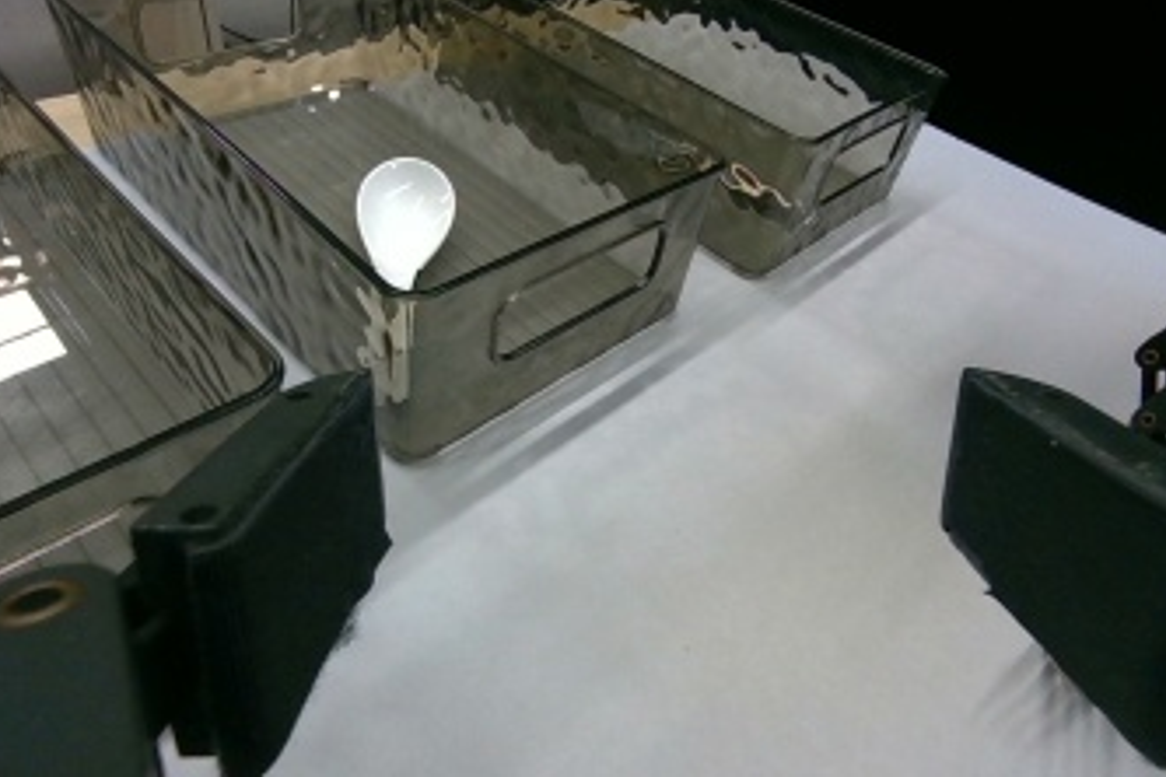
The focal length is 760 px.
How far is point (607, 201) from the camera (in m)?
0.351
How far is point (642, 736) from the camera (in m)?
0.208
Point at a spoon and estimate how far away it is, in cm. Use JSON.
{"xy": [407, 194], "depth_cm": 33.9}
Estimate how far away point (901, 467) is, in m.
0.298
